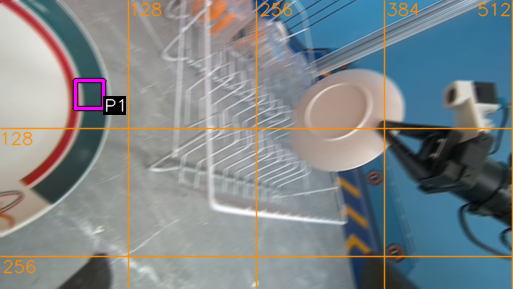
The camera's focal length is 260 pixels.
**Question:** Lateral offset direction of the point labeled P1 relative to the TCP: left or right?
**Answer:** left

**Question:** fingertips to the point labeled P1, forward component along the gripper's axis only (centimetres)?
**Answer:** 15.5 cm

